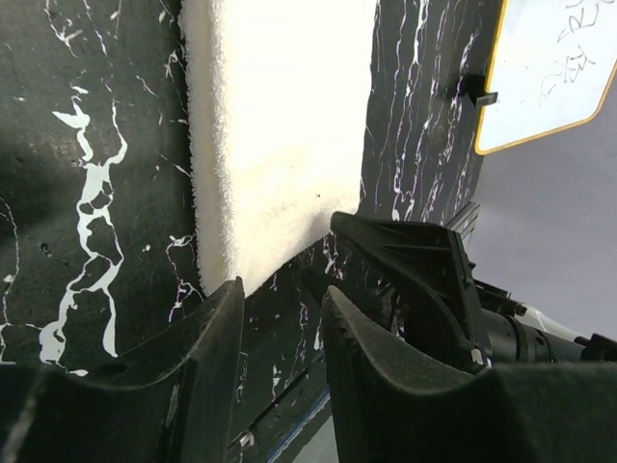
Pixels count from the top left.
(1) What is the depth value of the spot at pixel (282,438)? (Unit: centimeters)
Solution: Approximately 42.0 cm.
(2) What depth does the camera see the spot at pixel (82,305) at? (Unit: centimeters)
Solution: Approximately 17.8 cm.
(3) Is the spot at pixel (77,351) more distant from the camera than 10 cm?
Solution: Yes.
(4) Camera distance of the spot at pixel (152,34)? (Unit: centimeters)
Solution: Approximately 16.6 cm.
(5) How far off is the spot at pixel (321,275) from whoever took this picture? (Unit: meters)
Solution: Approximately 0.362 m.
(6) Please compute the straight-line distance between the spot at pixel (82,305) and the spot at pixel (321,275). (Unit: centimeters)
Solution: Approximately 21.5 cm.
